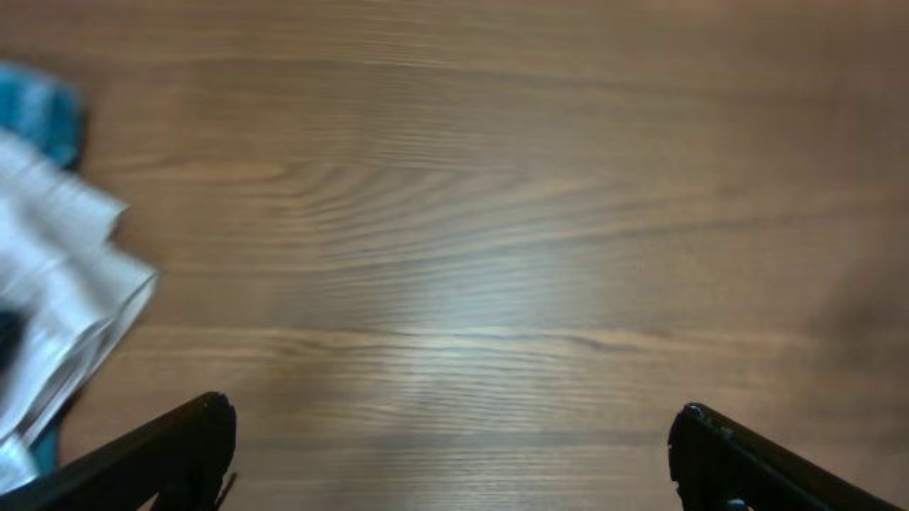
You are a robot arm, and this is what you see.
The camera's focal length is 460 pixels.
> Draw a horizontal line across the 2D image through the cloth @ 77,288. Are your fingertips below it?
yes
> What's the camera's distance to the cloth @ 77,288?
0.25 m
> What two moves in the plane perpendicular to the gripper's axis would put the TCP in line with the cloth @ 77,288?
left by 0.20 m, down by 0.05 m
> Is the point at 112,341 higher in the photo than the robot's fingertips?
yes
